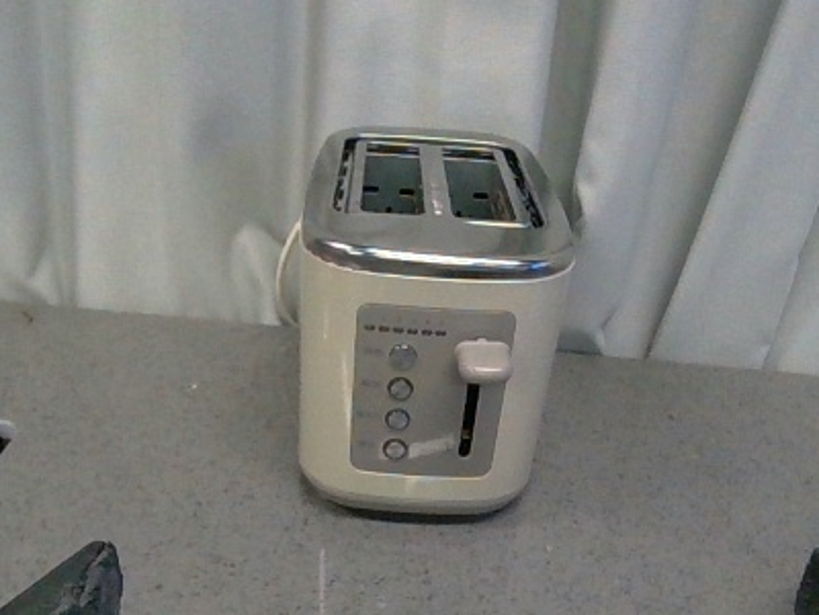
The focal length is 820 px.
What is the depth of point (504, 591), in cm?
47.2
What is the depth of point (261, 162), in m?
0.68
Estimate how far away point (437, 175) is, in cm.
51.8
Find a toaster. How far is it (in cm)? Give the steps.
Pixel: (433, 230)
Opposite edges: (299, 316), (557, 327)
Size in pixels = √((557 − 299)² + (327 − 316)²) = 258 px
Actual size ≈ 14.1 cm
Distance = focal length × actual size / size in pixels = 820 × 14.1 / 258 = 44.8 cm
